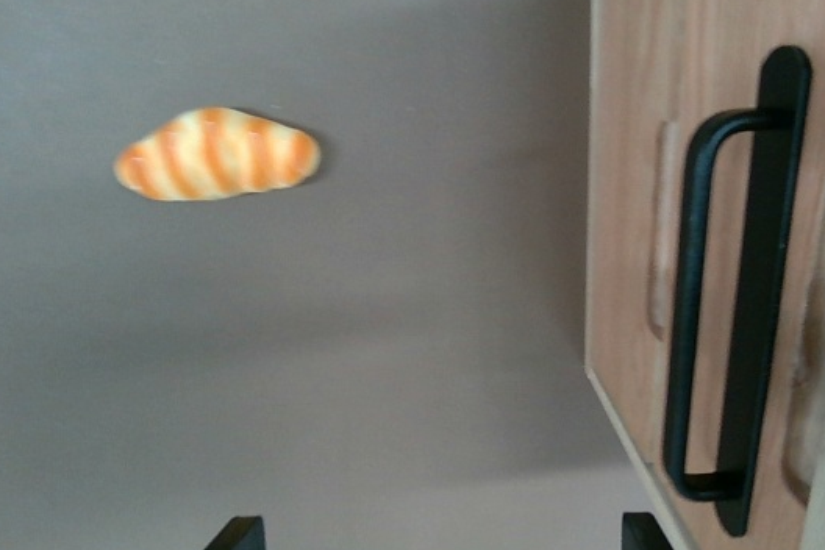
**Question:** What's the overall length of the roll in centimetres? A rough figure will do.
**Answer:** It comes to about 14 cm.

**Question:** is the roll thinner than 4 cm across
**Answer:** No.

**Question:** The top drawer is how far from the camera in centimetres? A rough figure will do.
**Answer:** It's 40 cm away.

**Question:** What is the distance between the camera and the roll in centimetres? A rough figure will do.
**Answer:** Its depth is about 41 cm.

